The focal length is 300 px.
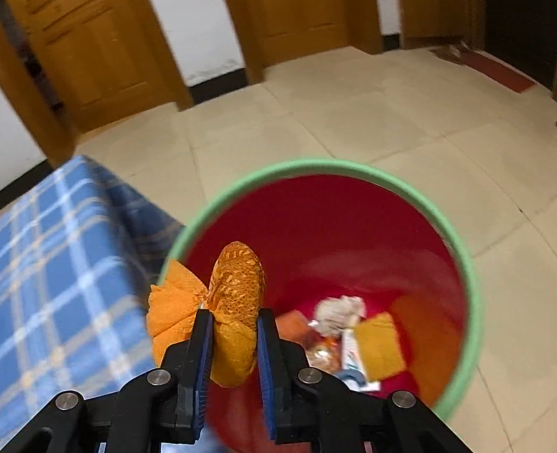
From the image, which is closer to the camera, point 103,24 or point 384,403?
point 384,403

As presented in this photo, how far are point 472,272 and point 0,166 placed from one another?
7.389 ft

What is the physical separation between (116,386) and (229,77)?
175.6 centimetres

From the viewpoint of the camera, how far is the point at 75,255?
8.68 inches

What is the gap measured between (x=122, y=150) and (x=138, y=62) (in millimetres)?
590

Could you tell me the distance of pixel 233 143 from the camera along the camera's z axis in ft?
4.252

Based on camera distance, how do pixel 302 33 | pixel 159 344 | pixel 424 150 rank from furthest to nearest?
pixel 302 33 > pixel 424 150 > pixel 159 344

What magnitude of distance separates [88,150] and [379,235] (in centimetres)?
192.7

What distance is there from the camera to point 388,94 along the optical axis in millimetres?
1380

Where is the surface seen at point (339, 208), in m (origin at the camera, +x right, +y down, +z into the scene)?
(0.057, -0.017, 0.282)

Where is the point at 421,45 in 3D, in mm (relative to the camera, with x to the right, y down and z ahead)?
(1120, -1348, 1809)

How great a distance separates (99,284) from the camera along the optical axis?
0.637 ft

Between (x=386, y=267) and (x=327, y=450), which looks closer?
(x=327, y=450)

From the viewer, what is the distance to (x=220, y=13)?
4.333 feet

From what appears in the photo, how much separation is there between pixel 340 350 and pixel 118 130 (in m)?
1.868

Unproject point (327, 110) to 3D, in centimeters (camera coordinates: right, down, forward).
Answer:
(24.0, -54.0, 134.7)

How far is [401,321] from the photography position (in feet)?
1.167

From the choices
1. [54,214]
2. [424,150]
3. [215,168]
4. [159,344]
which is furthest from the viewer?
[215,168]

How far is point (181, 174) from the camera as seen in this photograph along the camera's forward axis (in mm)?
1222

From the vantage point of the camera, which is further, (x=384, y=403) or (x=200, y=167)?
(x=200, y=167)

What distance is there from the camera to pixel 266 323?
0.343 ft

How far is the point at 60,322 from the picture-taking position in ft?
0.580

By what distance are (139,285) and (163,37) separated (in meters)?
1.590
